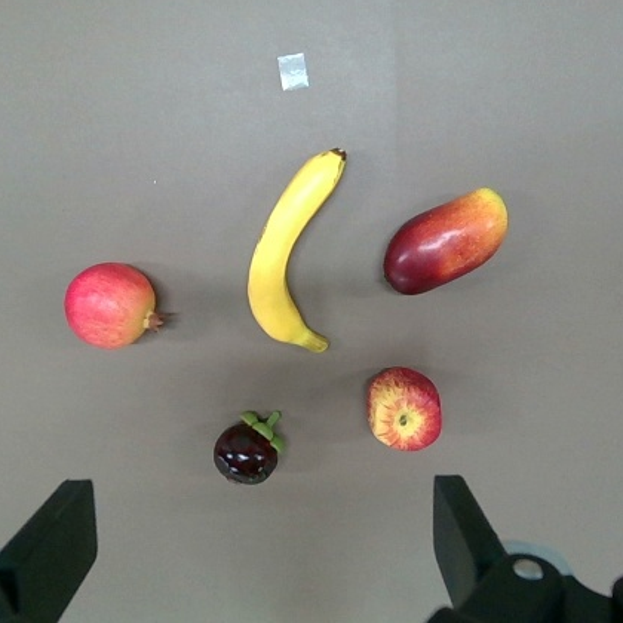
What width must the gripper clear to close on the small red apple seen at [404, 404], in centimetres? No need to be exact.
roughly 6 cm
Could you estimate how far the banana is from the camera, in centimetres? No need to be exact.
roughly 53 cm
